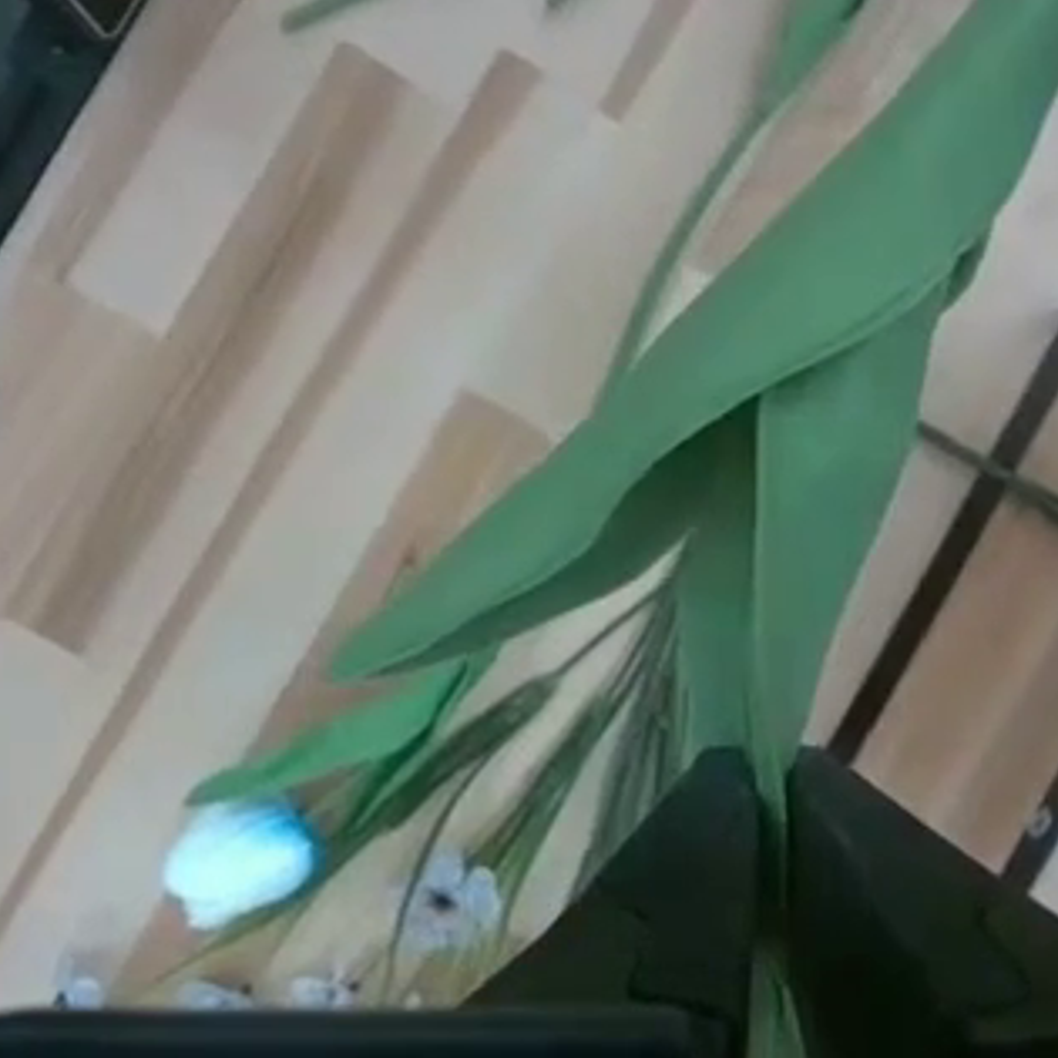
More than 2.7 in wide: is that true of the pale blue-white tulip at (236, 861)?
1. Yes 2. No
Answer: 2.
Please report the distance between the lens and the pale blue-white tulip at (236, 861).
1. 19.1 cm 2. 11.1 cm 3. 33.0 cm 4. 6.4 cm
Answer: 3.
